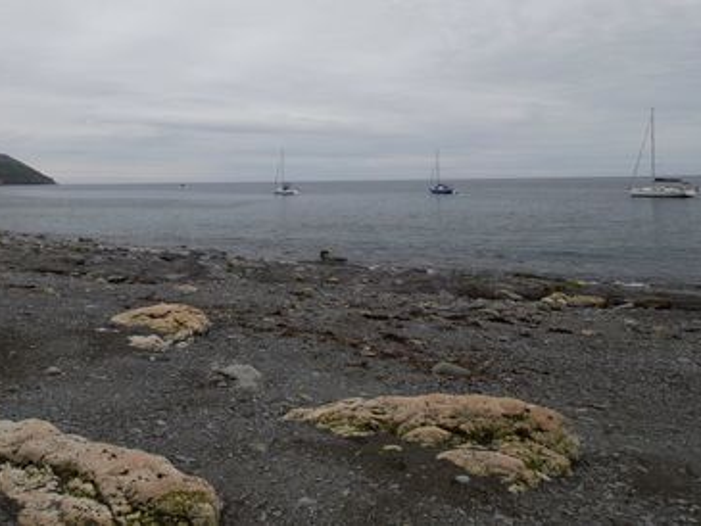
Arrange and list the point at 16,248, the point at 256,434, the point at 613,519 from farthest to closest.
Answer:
the point at 16,248
the point at 256,434
the point at 613,519

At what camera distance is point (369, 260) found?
136ft

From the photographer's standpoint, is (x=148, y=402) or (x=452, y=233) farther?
(x=452, y=233)

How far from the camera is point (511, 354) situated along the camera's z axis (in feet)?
50.5

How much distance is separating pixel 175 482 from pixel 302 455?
206 cm

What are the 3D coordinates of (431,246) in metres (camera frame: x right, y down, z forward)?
(5.50, -1.13, 49.34)

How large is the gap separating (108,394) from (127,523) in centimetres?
421

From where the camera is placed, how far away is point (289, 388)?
11168 millimetres

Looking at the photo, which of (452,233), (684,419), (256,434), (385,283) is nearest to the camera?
(256,434)

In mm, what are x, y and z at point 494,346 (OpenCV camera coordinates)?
(3204, 1882, 16170)

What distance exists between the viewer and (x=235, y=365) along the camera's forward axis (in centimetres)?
1186

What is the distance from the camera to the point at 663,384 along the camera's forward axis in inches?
534

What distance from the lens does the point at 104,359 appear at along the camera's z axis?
1191 cm

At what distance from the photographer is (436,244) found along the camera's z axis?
166ft

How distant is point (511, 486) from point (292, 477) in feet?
7.86

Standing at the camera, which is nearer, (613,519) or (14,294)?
(613,519)

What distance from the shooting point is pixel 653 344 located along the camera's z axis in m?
17.6

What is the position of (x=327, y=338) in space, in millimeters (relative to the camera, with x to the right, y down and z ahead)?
(-523, 1663, 15349)

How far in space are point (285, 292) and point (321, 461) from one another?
626 inches

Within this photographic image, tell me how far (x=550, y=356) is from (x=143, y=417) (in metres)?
9.38

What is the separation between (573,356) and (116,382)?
9.81m

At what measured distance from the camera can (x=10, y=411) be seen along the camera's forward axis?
8.97 metres
